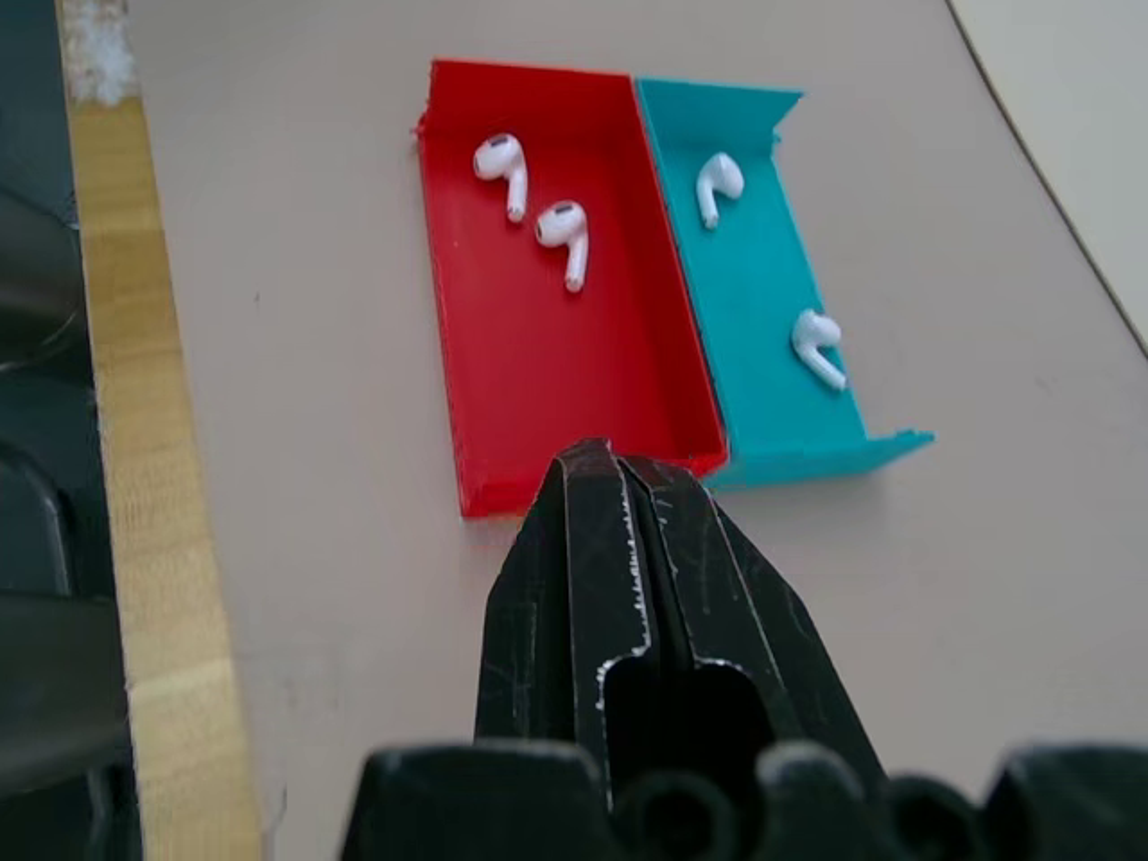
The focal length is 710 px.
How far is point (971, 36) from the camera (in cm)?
36.8
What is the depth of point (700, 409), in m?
0.223
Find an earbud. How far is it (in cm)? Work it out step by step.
Position in the image: (499, 160)
Edge pixels: (486, 142), (526, 197)
Apparent size = √((526 − 486)² + (197 − 142)²) = 68 px
Physical size ≈ 2.3 cm
Depth = focal length × physical size ÷ apparent size = 710 × 2.3 ÷ 68 = 24.0 cm
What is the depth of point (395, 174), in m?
0.248
